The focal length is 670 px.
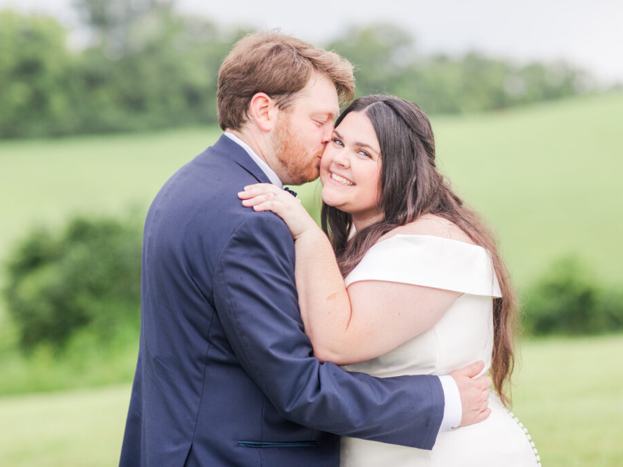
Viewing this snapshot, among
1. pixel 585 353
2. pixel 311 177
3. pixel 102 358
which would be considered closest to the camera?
pixel 311 177

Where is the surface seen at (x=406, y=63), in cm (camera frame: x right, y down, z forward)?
(617, -1105, 4325)

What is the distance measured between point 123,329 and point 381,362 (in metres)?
12.9

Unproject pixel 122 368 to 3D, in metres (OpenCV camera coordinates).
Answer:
(-3.87, 2.75, 13.66)

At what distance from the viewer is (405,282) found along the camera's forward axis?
263cm

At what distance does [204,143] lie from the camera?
116 ft

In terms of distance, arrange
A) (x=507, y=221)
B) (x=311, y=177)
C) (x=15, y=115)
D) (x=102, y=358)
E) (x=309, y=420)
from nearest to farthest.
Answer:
(x=309, y=420)
(x=311, y=177)
(x=102, y=358)
(x=507, y=221)
(x=15, y=115)

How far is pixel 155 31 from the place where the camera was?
3996 centimetres

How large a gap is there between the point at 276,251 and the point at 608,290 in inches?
612

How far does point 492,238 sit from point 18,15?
1596 inches

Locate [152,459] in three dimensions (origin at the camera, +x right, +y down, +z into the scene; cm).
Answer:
(-59, 84, 248)

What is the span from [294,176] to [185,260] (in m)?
0.75

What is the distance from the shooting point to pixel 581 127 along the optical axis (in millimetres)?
34951

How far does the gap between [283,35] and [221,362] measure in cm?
140

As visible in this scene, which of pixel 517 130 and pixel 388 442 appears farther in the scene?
pixel 517 130

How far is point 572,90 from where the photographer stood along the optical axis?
50.4 m

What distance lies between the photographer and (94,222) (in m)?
15.4

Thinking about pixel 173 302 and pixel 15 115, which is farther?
pixel 15 115

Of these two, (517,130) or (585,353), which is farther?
(517,130)

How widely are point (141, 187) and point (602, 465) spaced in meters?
26.6

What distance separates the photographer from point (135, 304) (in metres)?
15.2

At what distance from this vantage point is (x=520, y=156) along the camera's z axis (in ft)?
105

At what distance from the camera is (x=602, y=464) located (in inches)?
214
